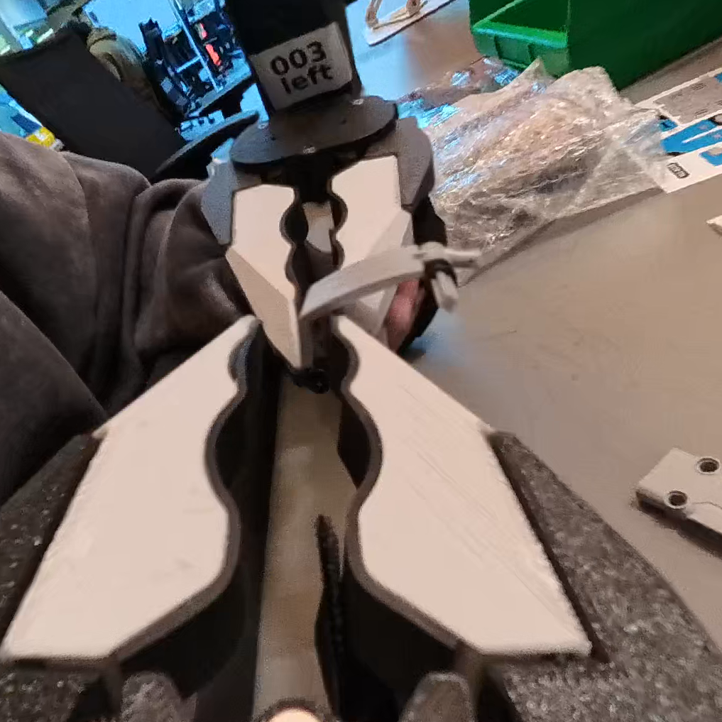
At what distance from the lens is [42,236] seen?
1.115 ft

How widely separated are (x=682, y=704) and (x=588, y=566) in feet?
0.057

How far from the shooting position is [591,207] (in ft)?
1.124

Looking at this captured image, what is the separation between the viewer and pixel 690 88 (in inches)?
16.37

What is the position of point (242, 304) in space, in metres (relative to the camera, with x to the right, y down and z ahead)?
(-0.074, -0.034, 0.338)

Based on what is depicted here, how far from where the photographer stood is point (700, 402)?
0.743 ft

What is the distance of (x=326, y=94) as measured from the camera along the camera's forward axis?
0.871 feet

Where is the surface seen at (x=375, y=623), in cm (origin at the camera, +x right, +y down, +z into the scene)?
(0.1, 3.3, 7.1)

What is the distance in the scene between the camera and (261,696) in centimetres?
20.1

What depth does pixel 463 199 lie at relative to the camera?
341 mm

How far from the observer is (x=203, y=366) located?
0.109 meters

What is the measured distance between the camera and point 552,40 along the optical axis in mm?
445

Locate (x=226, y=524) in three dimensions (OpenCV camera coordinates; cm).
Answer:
(-1.9, 2.3, 7.6)
